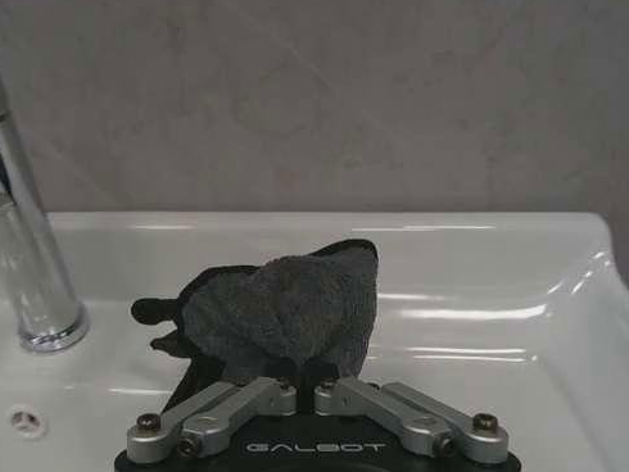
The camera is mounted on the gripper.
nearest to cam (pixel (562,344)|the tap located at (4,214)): the tap located at (4,214)
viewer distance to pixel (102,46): 12.9 inches
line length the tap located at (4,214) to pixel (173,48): 6.0 inches
